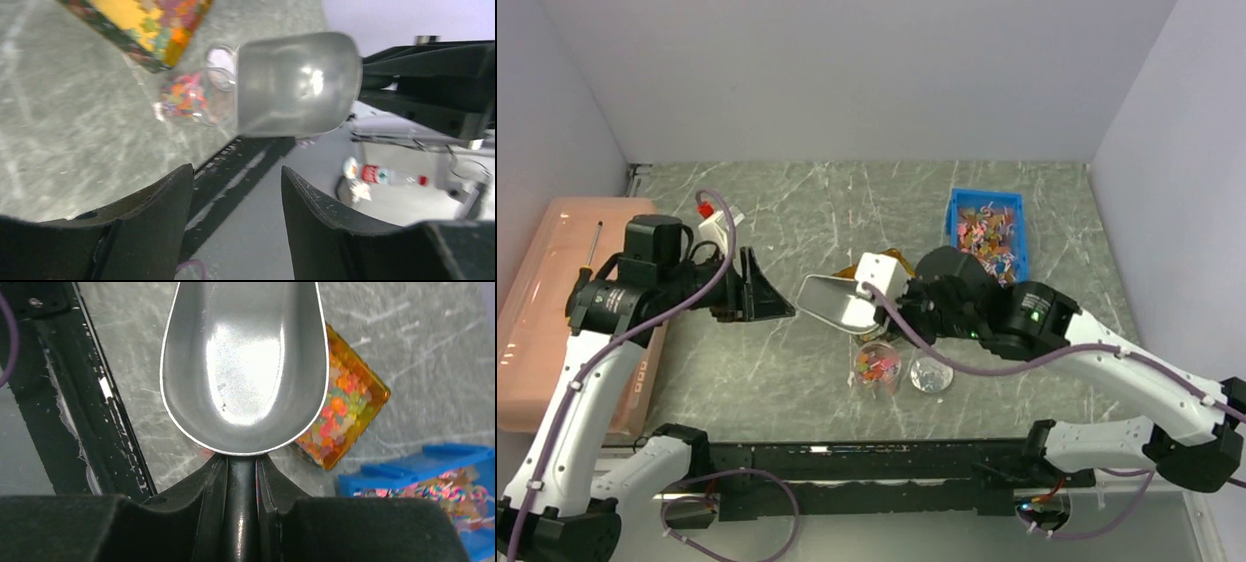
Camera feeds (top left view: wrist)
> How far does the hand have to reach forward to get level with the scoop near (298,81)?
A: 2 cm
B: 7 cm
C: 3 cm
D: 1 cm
B: 7 cm
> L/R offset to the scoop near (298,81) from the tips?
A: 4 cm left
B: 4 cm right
B: 4 cm right
